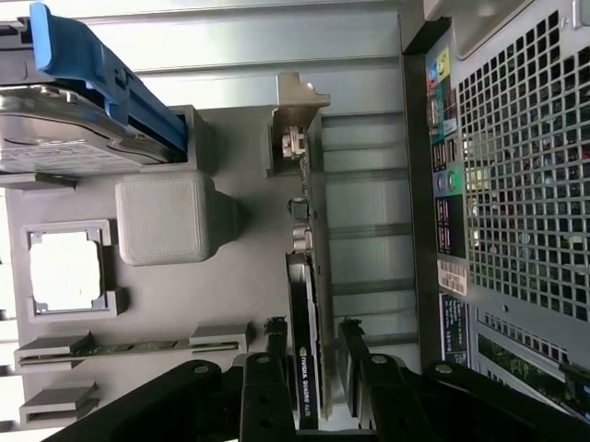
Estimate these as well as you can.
Q: Identify whichever of pixel (421, 260) and the gpu at (300, 267) lies farther from the camera.
A: pixel (421, 260)
Q: Identify whichever of pixel (427, 324) and pixel (550, 122) lies farther from the camera.
A: pixel (427, 324)
Q: Identify whichever of pixel (196, 132) and pixel (339, 32) lies farther from the camera.
A: pixel (339, 32)
Q: Please tell me the depth of pixel (484, 354) as seen from the camera. Measure in centimeters.
A: roughly 22.5 cm
